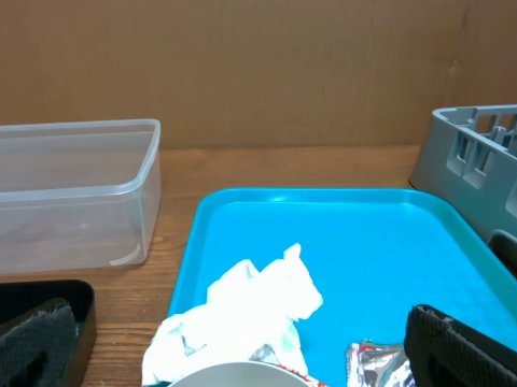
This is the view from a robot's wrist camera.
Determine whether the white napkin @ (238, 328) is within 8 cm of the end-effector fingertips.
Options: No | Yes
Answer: No
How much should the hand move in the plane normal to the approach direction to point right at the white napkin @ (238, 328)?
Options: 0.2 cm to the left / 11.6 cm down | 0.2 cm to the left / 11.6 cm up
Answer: 0.2 cm to the left / 11.6 cm down
